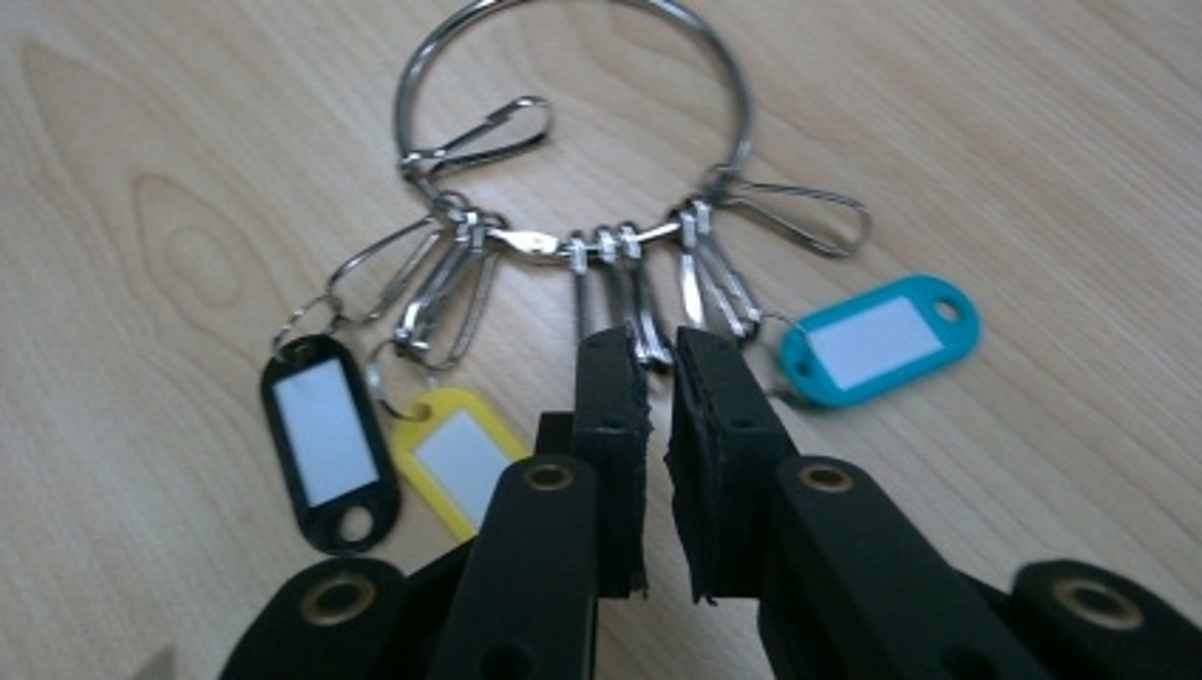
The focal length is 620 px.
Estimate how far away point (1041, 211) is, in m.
0.15
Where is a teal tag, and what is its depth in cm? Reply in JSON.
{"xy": [866, 347], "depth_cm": 13.1}
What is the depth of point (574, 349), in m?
0.14
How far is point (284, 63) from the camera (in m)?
0.16
